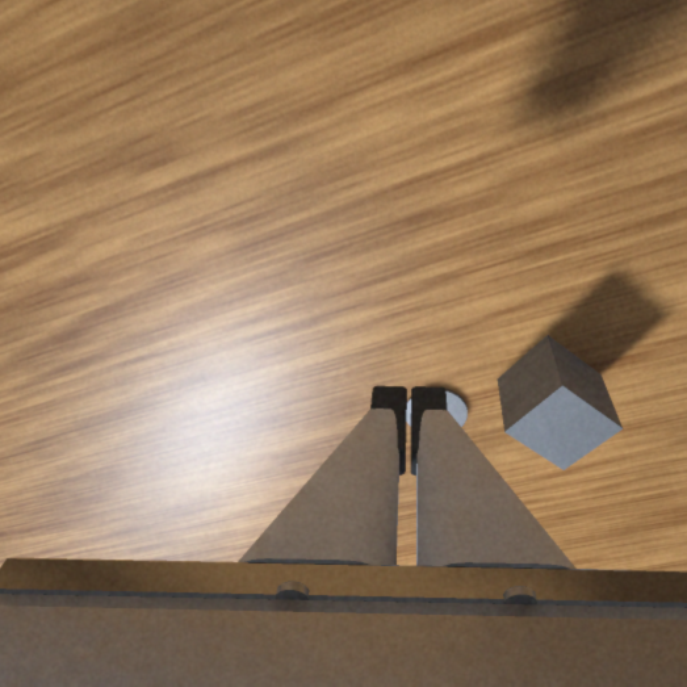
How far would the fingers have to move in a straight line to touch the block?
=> 2.3 inches.
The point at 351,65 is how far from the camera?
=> 5.8 inches.
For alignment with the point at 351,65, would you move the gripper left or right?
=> Left.
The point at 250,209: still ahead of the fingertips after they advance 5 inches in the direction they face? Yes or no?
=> No.
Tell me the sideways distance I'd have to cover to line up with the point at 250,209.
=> Left 2.0 inches.
